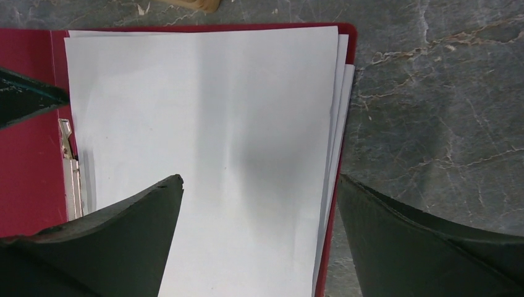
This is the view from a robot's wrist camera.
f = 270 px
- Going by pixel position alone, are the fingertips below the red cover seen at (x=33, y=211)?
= no
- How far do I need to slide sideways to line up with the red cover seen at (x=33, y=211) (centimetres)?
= 24.5 left
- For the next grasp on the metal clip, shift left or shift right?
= left
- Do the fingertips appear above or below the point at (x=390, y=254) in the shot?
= above
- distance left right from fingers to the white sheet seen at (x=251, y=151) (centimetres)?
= 0.5 left
